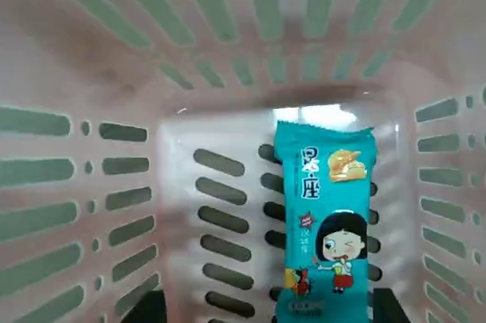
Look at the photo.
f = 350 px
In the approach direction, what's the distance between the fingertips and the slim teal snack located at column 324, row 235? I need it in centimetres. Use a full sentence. The axial distance from the jaws to the slim teal snack located at column 324, row 235 is 3.4 cm.
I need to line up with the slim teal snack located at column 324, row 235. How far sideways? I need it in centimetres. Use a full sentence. The lateral offset of the slim teal snack located at column 324, row 235 from the gripper fingertips is 2.6 cm to the right.
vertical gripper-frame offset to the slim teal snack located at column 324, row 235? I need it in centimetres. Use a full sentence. In the end effector frame, the vertical misalignment between the approach axis and the slim teal snack located at column 324, row 235 is 1.5 cm up.
